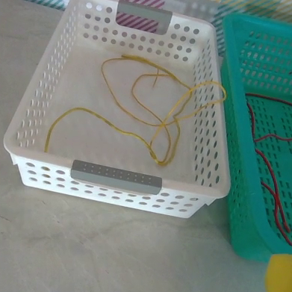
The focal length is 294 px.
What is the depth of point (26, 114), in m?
0.291
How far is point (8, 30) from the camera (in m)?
0.474
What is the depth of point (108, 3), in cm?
41.8
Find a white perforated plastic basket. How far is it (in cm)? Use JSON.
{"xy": [34, 123], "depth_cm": 33.0}
